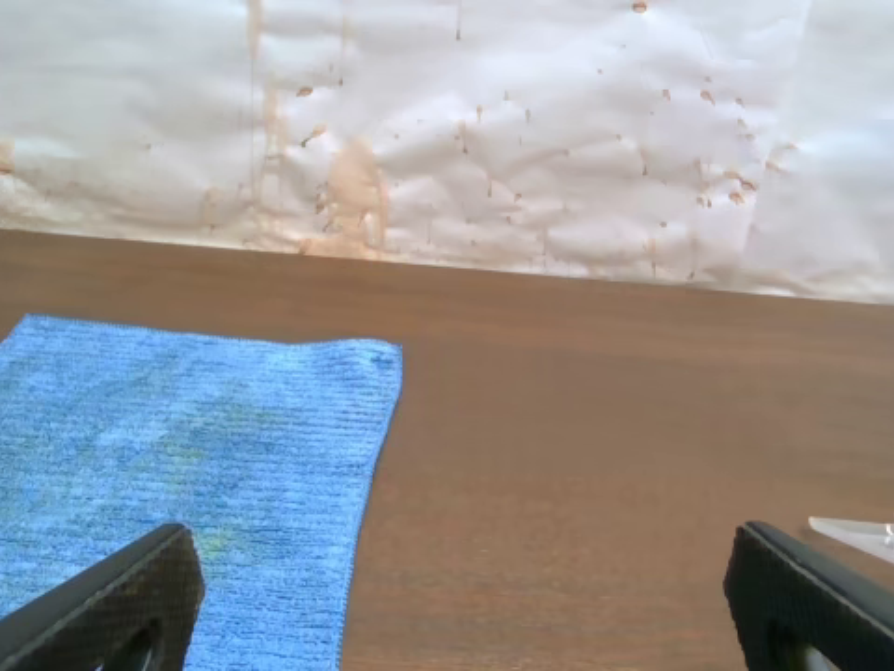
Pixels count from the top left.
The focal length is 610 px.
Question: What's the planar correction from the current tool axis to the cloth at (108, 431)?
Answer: left: 8.7 inches / down: 5.5 inches

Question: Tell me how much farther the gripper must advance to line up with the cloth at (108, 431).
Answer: 8.5 inches

